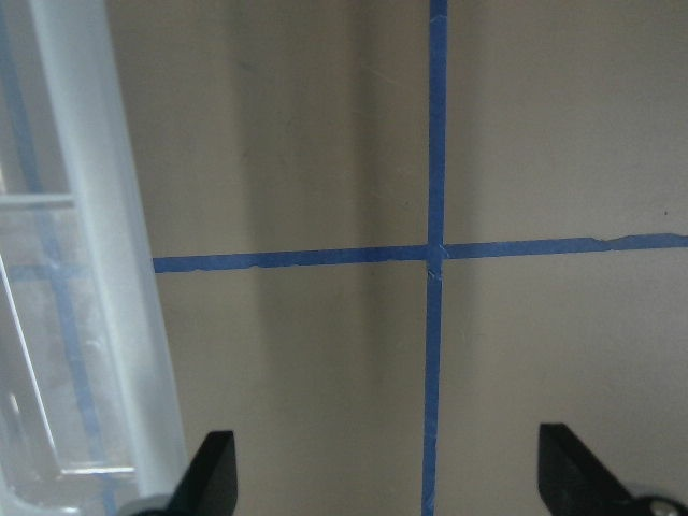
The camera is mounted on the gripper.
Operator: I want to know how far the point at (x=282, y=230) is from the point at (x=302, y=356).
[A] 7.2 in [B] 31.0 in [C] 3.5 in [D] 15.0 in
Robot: C
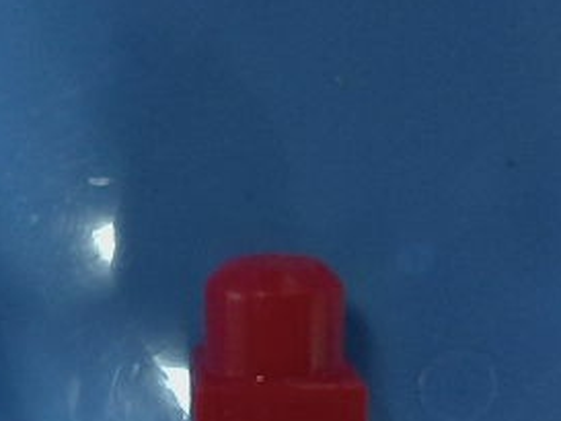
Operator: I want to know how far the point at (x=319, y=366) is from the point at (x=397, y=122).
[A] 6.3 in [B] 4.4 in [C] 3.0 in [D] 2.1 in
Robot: D
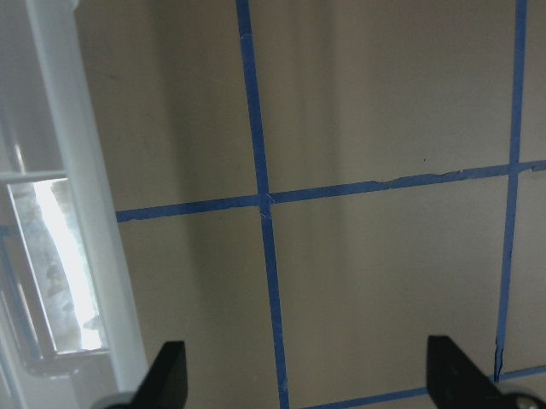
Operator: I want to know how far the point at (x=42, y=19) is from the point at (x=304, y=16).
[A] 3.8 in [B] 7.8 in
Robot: B
